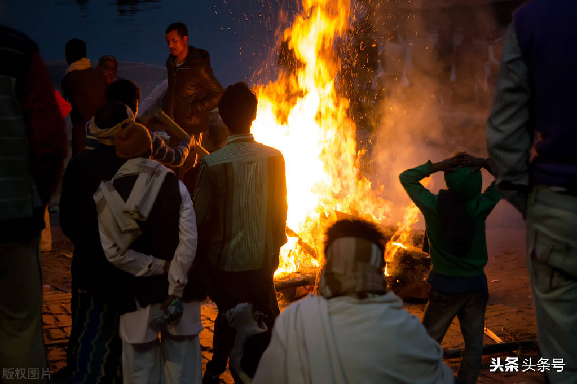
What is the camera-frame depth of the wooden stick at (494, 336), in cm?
534.8
